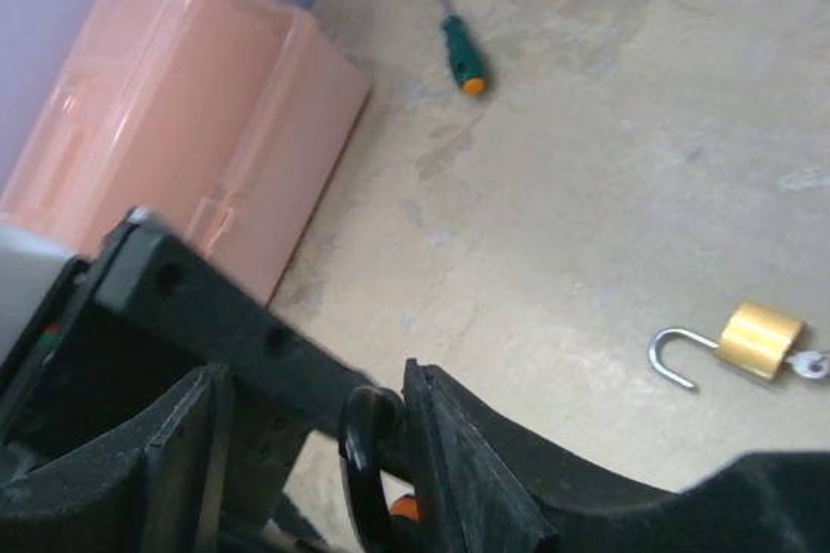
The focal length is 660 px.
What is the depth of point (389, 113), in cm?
61.9
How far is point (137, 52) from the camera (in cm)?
51.8
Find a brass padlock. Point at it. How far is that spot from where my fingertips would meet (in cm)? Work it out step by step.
Where the fingertips would meet: at (318, 354), depth ~ 14.8 cm
Brass padlock: at (760, 331), depth ~ 35.0 cm
Ahead = object depth - fingertip depth = 35.0 - 14.8 = 20.2 cm
Right of the fingertips ~ 23.3 cm
Down from the fingertips ~ 2.4 cm
Straight-line distance = sqrt(ahead**2 + right**2 + down**2) = sqrt(20.2**2 + 23.3**2 + 2.4**2) = 30.9 cm
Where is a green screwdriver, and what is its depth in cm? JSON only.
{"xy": [465, 57], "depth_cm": 54.2}
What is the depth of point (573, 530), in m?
0.051
